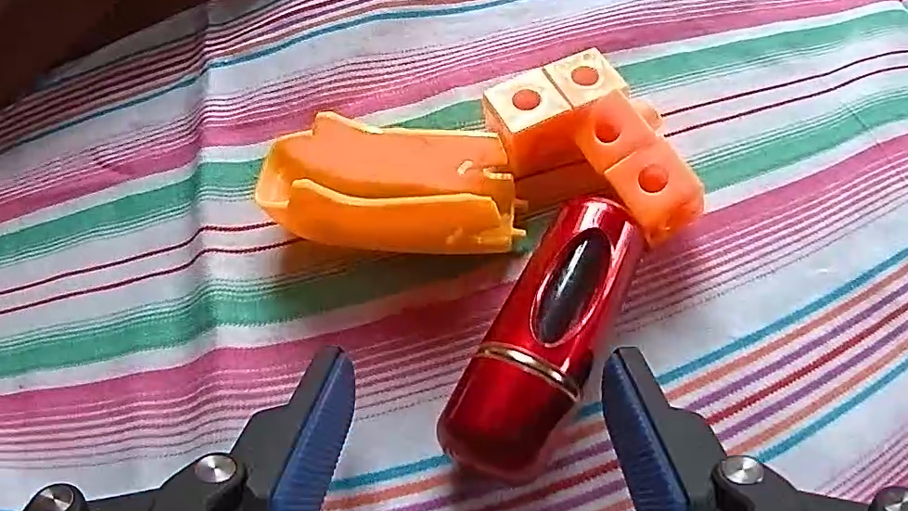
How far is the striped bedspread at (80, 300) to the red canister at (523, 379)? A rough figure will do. approx. 14 cm
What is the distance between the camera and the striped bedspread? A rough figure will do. approx. 15 cm
